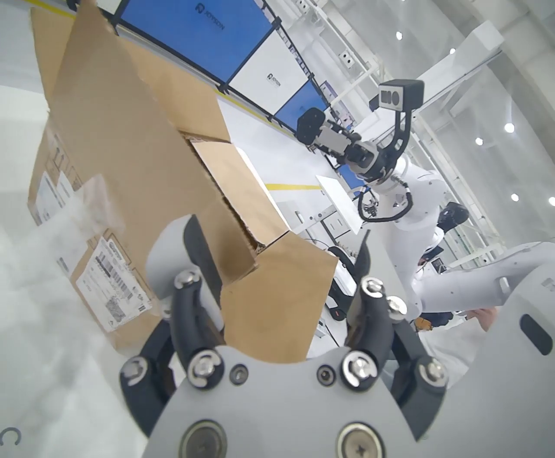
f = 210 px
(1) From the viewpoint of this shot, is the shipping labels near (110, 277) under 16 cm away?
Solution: no
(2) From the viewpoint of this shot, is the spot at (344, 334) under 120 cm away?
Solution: no
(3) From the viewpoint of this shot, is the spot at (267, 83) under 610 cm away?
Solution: yes
